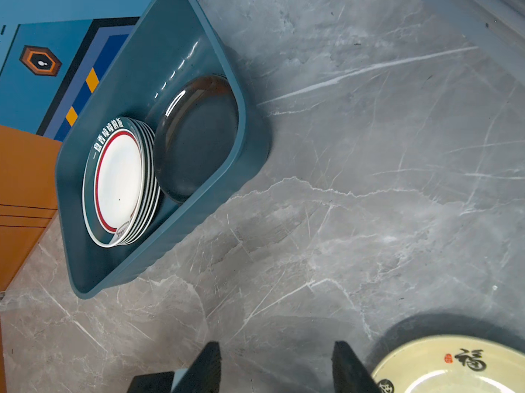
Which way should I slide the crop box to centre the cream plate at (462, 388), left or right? right
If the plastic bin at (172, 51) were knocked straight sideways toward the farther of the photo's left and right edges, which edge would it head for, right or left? right
